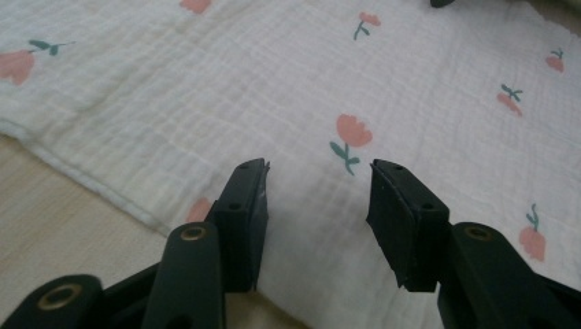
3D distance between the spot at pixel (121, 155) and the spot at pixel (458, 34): 214 mm.
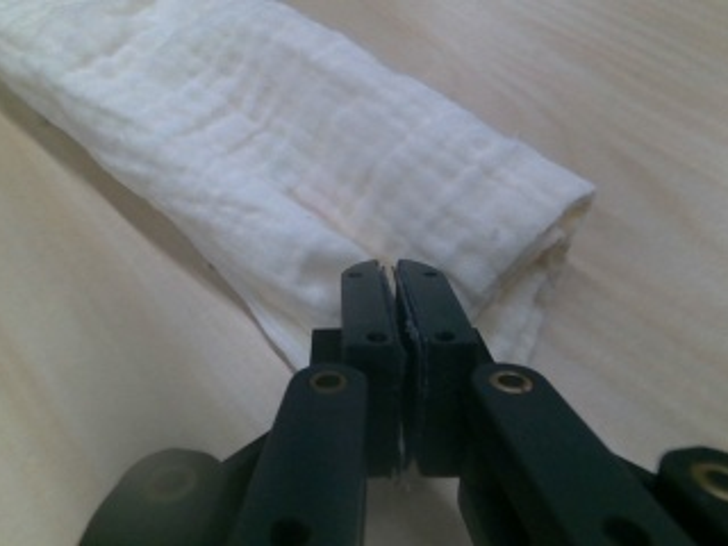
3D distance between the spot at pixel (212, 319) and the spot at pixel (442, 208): 62 mm.
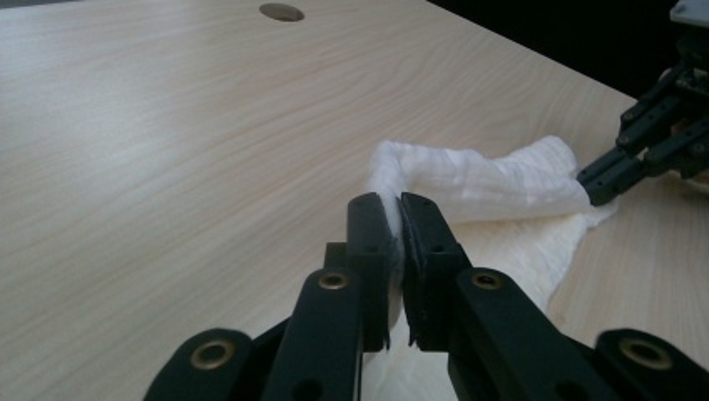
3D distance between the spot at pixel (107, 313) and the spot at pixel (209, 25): 288 mm.
